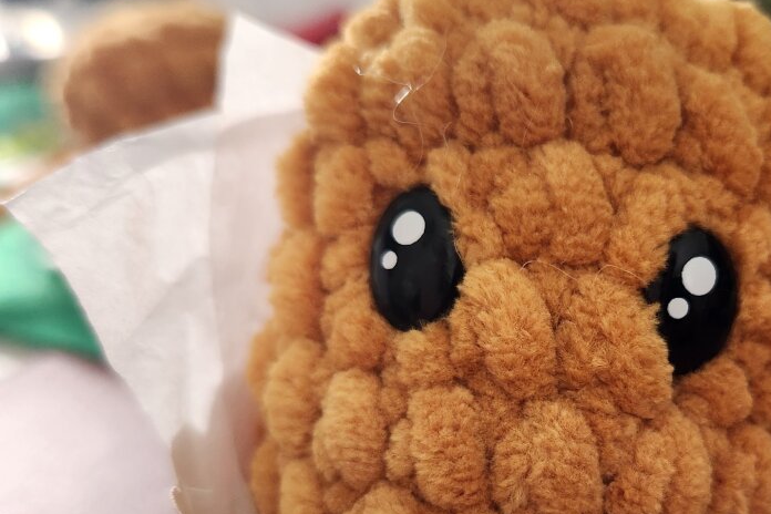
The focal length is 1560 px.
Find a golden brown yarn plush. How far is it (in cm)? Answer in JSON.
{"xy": [555, 319], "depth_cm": 14.3}
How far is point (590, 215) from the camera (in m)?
0.14
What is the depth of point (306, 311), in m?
0.15
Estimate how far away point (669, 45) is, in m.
0.15
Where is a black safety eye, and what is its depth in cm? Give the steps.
Location: (695, 300)
Edge pixels: (687, 374), (699, 229)
Apparent size = sqrt((699 - 687)^2 + (374 - 229)^2) = 145 px
True size: about 1.3 cm
Distance from the camera = focal length * true size / apparent size = 1560 * 1.3 / 145 = 14.0 cm
